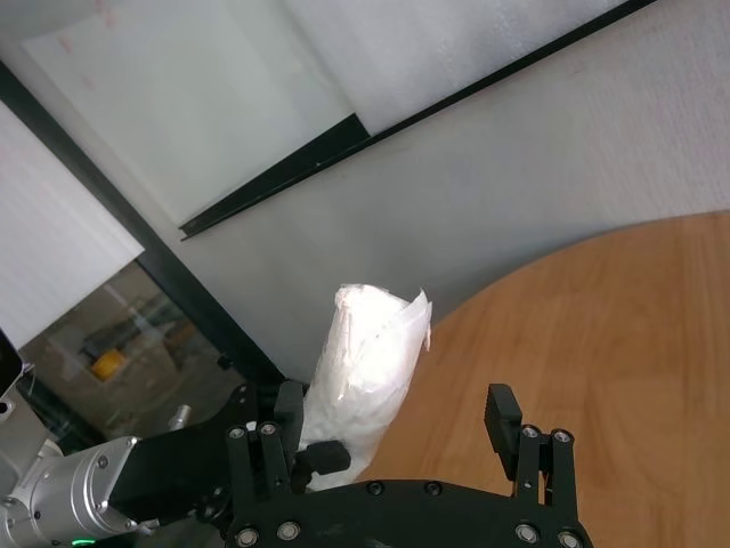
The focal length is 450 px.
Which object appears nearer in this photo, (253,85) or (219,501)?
(219,501)

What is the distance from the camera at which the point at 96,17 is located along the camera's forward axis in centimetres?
106.1

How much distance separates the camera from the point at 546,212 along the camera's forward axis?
0.639 meters

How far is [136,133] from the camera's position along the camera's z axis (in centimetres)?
138.2

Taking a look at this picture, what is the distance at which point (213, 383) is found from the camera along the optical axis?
2981mm

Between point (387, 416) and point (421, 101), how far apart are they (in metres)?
0.503

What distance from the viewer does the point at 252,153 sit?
1027mm

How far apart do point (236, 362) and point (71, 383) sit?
2029 mm

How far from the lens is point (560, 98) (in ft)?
1.689

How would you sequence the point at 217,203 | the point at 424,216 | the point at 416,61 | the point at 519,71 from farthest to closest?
the point at 217,203 > the point at 424,216 > the point at 416,61 > the point at 519,71

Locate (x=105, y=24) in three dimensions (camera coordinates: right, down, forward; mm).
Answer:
(-613, -596, 1052)

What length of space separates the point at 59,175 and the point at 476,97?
1876 millimetres

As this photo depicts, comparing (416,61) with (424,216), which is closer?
(416,61)

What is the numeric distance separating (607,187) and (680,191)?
0.077 meters

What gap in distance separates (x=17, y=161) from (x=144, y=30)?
1207mm

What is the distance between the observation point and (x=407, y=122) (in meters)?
0.647

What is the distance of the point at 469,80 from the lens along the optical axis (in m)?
0.548

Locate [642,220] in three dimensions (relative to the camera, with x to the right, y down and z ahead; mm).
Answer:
(346, -69, 555)

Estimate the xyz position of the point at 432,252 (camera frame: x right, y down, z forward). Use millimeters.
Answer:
(131, -46, 871)

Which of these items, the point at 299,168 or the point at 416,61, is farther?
the point at 299,168

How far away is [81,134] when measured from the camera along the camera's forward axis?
5.638ft

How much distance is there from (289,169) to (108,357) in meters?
3.300

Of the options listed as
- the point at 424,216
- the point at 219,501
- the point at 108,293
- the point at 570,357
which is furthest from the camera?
the point at 108,293
